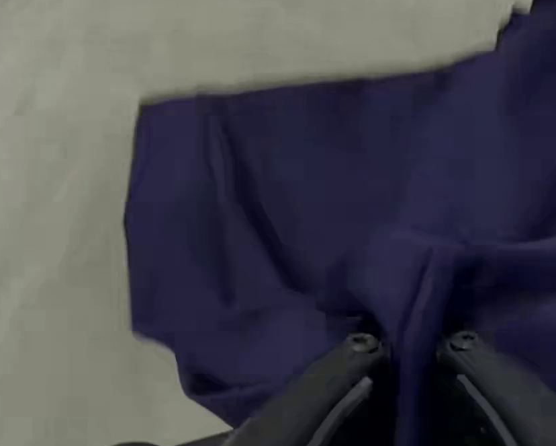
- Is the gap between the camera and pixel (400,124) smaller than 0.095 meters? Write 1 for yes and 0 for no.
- 0
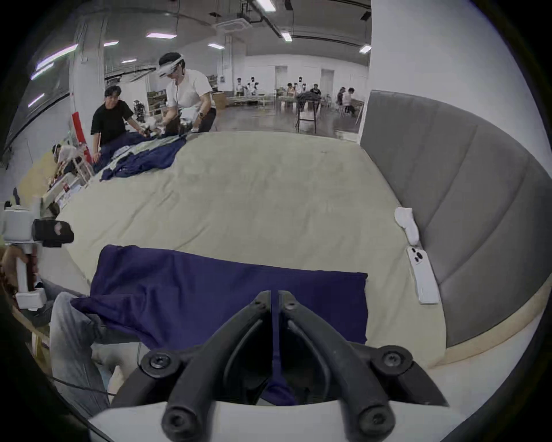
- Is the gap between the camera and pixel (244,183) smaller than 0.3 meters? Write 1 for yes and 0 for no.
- 0
